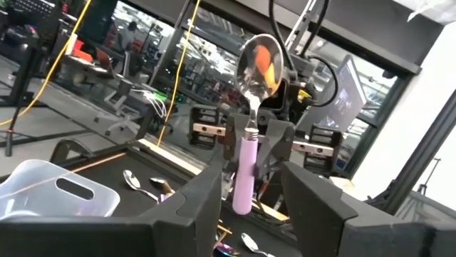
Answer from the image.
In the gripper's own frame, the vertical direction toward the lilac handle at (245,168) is down.
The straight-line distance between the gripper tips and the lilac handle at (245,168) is 0.094 m.
